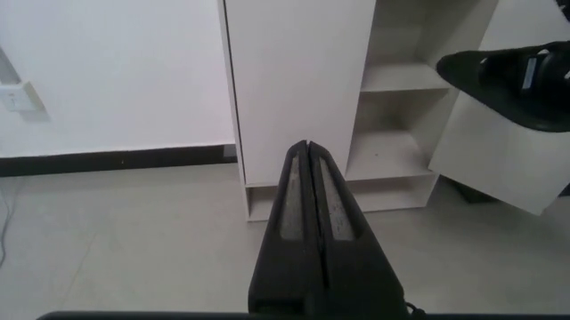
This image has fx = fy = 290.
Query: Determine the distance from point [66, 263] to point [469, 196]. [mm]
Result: About 991 mm, straight-line.
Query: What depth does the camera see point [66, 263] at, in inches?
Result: 24.6 in, roughly.
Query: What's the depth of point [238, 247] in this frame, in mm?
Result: Approximately 658 mm.
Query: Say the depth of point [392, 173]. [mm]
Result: 656 mm from the camera.
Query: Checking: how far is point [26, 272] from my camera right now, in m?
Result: 0.611 m.
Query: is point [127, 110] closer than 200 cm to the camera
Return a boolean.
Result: True
